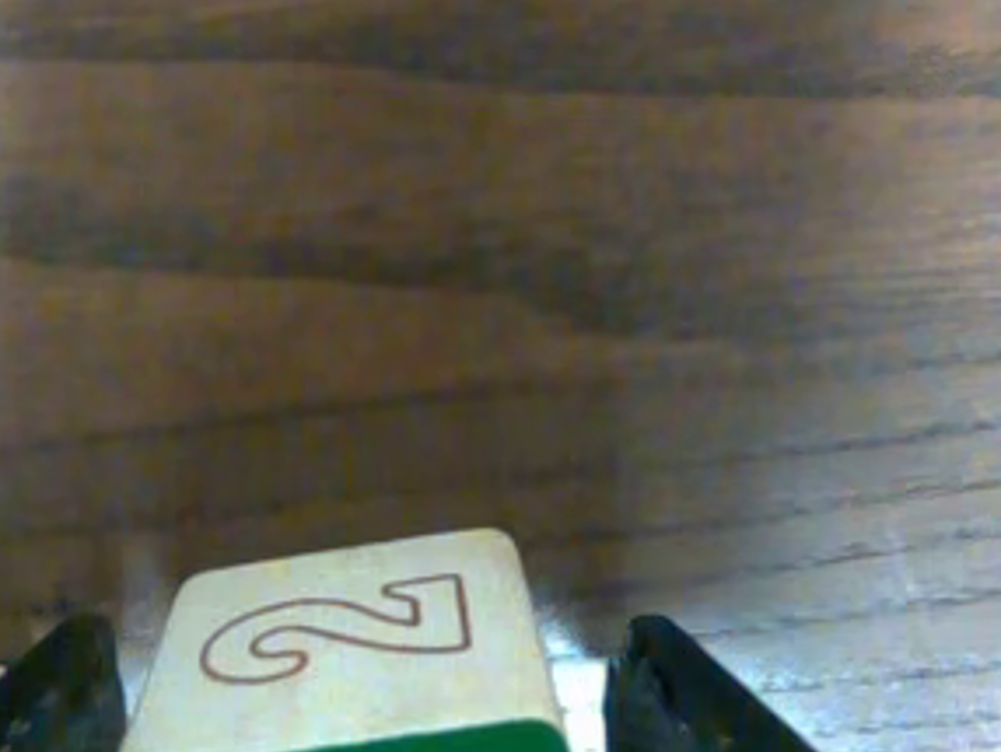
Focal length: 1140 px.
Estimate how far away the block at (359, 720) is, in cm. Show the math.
Real span ≈ 2.9 cm
Endpoints: (134, 720), (558, 720)
Span in the image = 558 - 134 = 424 px
Depth = focal length * real span / span in the image = 1140 * 2.9 / 424 = 7.8 cm
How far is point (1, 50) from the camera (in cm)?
9.3
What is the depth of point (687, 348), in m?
0.097
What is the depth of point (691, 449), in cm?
9.8
